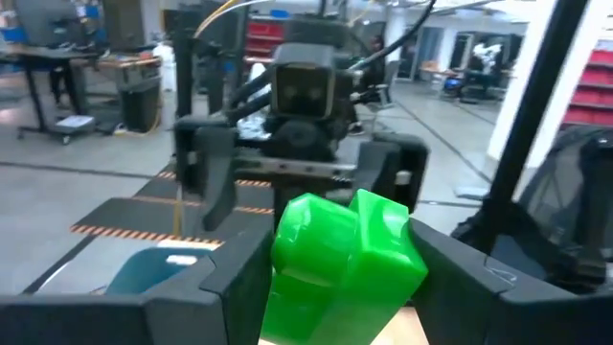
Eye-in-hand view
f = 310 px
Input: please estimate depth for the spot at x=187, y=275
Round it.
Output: about 0.07 m
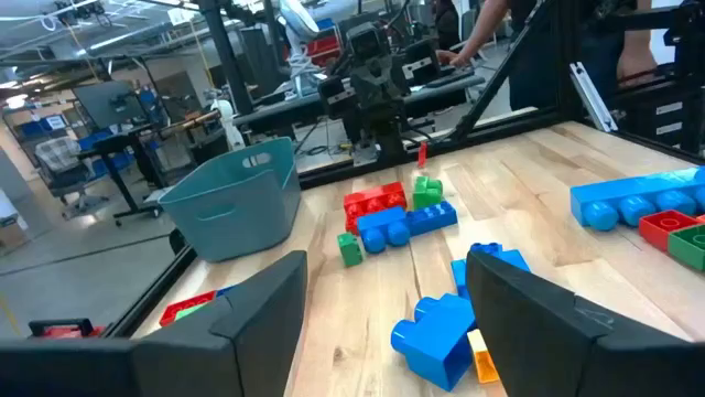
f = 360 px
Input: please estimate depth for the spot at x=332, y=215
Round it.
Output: about 0.61 m
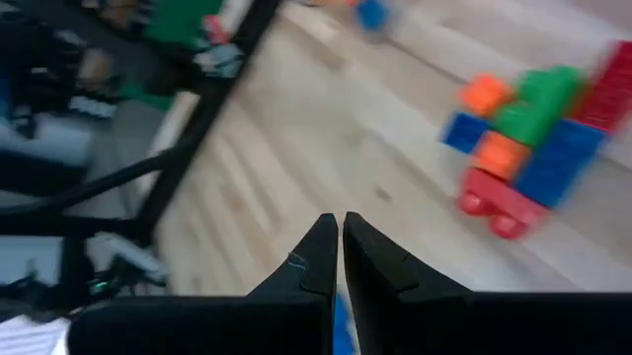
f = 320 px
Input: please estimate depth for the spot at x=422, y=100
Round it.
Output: about 0.35 m
